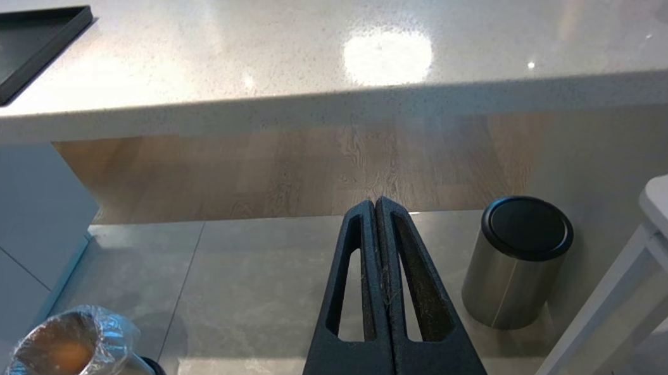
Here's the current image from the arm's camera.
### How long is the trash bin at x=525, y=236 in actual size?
Around 0.353 meters long.

